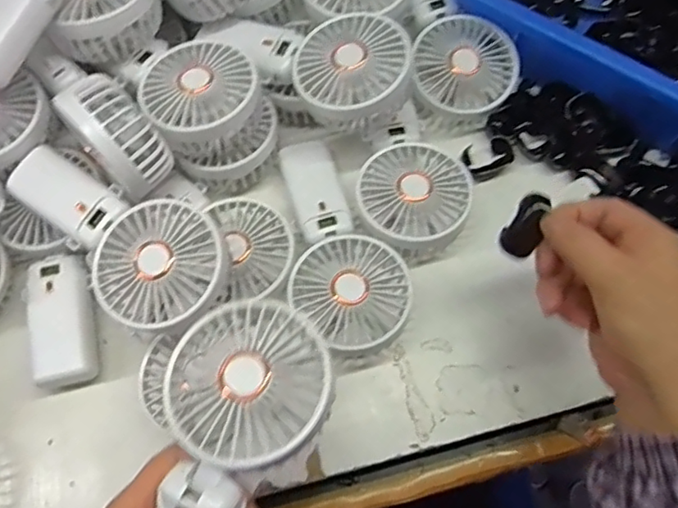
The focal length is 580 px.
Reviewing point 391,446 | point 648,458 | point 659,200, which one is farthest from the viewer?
point 659,200

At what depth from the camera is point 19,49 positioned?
376 millimetres

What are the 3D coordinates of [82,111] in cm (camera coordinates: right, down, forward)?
(-17.4, -9.6, 39.1)

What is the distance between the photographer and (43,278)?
42.4 cm

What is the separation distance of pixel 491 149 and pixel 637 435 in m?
0.256

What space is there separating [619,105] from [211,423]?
0.400 m

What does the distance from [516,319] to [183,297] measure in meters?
0.243

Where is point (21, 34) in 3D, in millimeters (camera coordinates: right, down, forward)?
(-205, -142, 374)

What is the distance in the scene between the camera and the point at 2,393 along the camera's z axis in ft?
1.405

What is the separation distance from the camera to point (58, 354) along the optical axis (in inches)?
16.03

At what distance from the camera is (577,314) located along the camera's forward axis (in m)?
0.347

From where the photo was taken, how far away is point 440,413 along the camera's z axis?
41.2 centimetres

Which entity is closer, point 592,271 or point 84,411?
point 592,271

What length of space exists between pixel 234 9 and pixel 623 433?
408mm

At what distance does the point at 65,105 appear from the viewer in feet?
1.290

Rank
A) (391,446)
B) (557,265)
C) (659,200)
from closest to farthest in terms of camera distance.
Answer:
(557,265) < (391,446) < (659,200)

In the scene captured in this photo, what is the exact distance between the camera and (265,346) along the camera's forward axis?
0.300 m

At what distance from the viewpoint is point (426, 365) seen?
1.390 feet

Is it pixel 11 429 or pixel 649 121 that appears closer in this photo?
pixel 11 429

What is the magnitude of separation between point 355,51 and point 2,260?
0.301m

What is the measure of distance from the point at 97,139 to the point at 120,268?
90 millimetres

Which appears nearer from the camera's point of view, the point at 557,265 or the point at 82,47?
the point at 557,265

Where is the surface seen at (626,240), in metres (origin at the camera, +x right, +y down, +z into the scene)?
(0.164, -0.008, 0.330)
